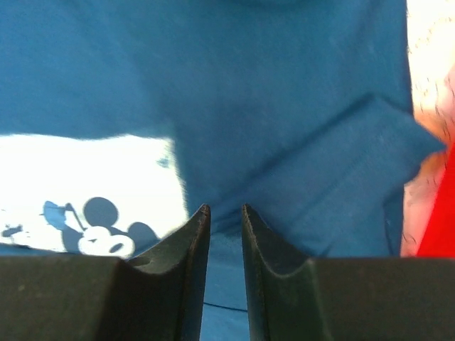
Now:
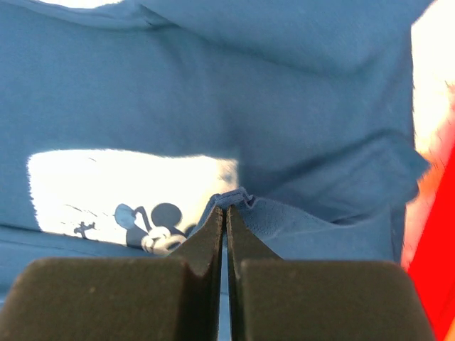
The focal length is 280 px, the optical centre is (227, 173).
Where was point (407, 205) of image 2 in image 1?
[406, 187]
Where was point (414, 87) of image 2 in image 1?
[407, 12]
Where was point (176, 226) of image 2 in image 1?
[115, 225]
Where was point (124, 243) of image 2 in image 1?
[61, 247]
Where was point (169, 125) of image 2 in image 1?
[80, 97]
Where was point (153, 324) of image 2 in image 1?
on the gripper
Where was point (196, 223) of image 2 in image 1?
[139, 221]
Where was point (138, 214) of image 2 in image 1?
[67, 212]
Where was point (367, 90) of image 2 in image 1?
[337, 23]
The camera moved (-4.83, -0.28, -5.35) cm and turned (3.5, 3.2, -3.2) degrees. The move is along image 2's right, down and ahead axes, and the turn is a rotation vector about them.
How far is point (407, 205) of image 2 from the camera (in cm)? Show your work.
Match in image 1: (406, 187)
Lens distortion: small
Without the rotation = (406, 187) rotated by (-3.5, -3.2, 3.2) degrees = (384, 213)
Shift in x = 384 - 407 = -23 px
Pixels from centre = 384 - 227 = 157 px
Depth = (focal length * move right - pixels from centre * move ahead) / shift = (280 * (-4.83) - 157 * (-5.35)) / (-23) = (-1352.4 - (-839.95)) / (-23) = -512.45 / (-23) = 22.3 cm
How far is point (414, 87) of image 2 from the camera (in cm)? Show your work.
Match in image 1: (407, 12)
Lens distortion: small
Without the rotation = (407, 12) rotated by (-3.5, -3.2, 3.2) degrees = (388, 48)
Shift in y = 48 - 87 = -39 px
Pixels from centre = 48 - 173 = -125 px
Depth = (focal length * move down - pixels from centre * move ahead) / shift = (280 * (-0.28) - (-125) * (-5.35)) / (-39) = (-78.4 - 668.75) / (-39) = -747.15 / (-39) = 19.2 cm
